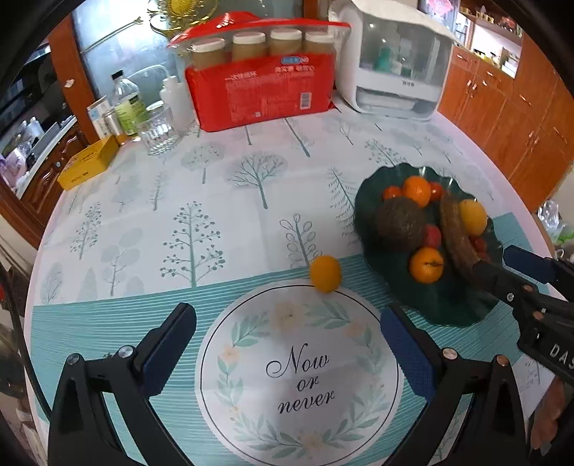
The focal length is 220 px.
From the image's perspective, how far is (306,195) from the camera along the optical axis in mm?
287

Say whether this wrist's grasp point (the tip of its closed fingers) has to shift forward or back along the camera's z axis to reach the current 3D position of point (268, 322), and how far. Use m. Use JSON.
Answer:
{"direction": "forward", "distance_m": 0.074}

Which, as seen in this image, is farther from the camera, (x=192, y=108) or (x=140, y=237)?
(x=192, y=108)

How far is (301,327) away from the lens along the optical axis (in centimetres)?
20.1

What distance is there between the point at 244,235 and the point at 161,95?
39.0 cm

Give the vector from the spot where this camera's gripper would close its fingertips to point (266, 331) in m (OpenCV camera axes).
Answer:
(-0.018, 0.050, 0.069)

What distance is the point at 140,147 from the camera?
0.394m

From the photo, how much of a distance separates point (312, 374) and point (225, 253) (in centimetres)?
15.9

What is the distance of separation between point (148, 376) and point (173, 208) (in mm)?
272

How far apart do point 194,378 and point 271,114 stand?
1.472 feet

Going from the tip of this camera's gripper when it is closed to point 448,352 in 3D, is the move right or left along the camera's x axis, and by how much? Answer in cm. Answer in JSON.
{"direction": "right", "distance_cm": 6.4}

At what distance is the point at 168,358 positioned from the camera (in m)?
0.074

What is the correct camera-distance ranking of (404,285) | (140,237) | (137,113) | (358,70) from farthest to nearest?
(137,113), (358,70), (140,237), (404,285)

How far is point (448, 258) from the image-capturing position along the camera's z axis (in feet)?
0.717

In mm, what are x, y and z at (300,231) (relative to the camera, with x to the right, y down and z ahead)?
(17, -14, 258)

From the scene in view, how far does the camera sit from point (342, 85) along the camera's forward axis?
0.402 m

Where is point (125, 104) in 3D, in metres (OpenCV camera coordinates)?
(-0.365, -0.315, 0.325)

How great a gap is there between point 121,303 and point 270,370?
0.198 m

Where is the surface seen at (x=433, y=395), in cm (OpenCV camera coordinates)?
(5.1, 5.3, 4.9)

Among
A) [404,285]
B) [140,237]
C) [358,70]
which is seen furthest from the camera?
[358,70]

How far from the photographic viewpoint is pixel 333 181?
0.987 feet

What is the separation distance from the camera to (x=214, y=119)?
358 millimetres

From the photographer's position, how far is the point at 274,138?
1.192 ft

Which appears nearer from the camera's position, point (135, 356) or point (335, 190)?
point (135, 356)

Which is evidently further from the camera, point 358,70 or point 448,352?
point 358,70

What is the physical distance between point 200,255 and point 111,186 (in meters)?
0.293

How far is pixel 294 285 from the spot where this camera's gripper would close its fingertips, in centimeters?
9.4
